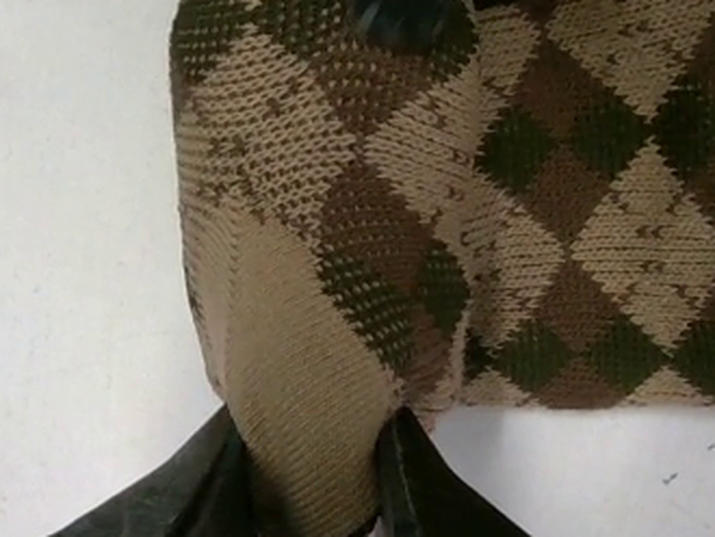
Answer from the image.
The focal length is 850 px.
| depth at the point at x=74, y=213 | 182mm |
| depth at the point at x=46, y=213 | 183mm |
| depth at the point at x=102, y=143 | 177mm |
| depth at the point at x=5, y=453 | 199mm |
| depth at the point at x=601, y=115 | 139mm |
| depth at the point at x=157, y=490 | 98mm |
